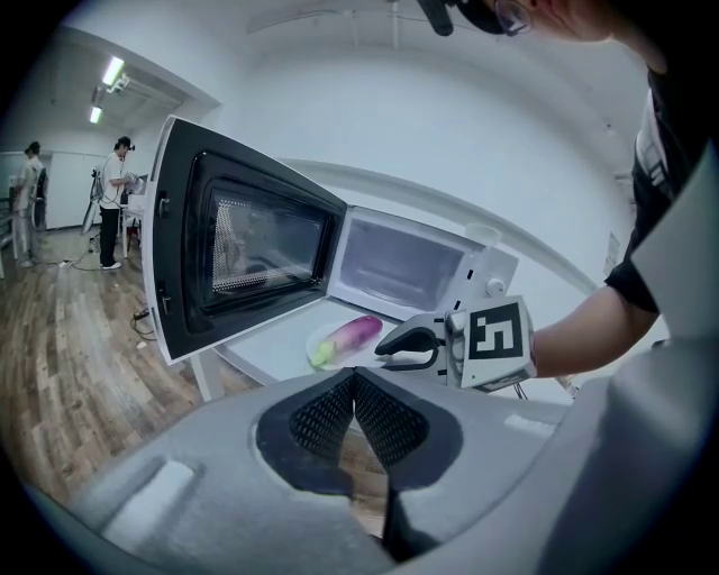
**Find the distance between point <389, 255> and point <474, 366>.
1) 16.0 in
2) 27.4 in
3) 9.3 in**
1

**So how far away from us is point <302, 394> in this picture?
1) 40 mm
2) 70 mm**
2

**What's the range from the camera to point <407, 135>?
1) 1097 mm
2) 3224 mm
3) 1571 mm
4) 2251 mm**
1

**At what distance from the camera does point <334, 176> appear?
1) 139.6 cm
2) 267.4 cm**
1

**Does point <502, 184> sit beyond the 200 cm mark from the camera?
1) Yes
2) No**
2

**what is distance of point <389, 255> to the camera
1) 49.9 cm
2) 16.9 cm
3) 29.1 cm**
1

